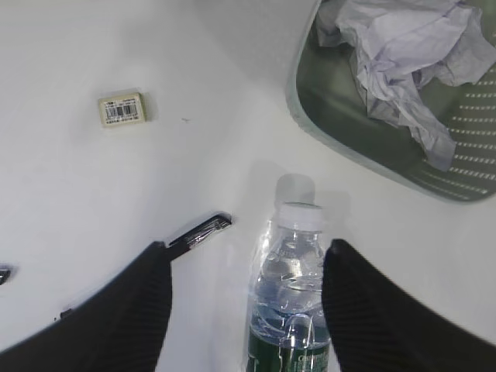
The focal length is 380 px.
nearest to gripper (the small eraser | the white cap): The white cap.
